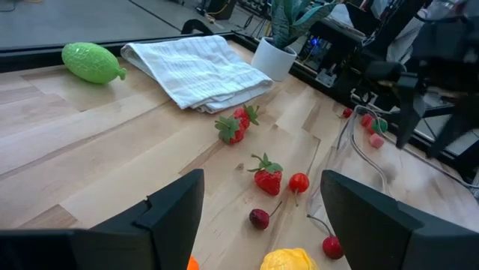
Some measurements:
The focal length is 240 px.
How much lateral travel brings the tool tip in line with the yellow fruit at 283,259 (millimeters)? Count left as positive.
-23
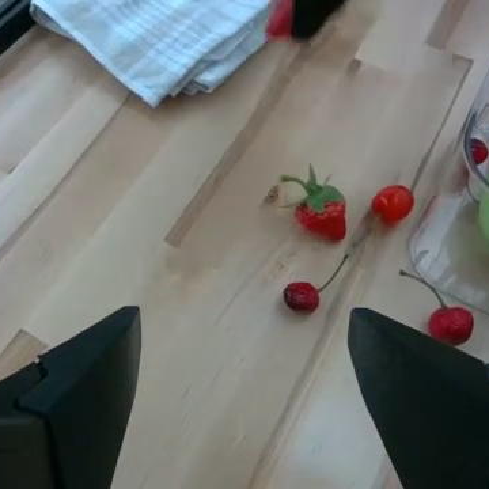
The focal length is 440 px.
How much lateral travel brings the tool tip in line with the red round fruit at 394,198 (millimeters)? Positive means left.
-111
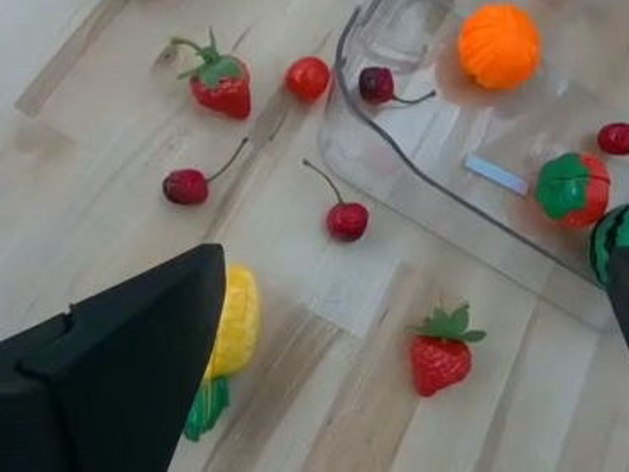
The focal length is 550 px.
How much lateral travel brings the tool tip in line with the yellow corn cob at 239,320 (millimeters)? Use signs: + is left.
+71
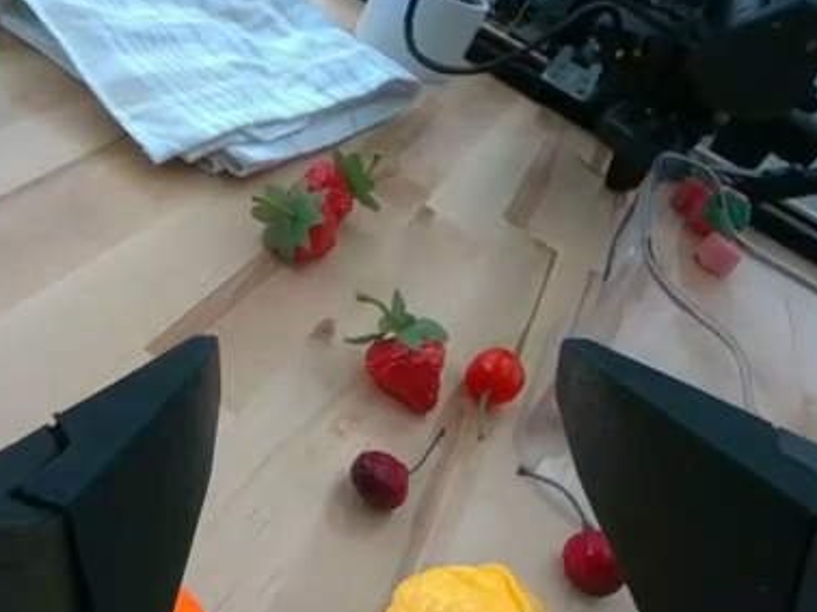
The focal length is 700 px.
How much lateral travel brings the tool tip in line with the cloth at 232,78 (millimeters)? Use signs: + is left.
+64
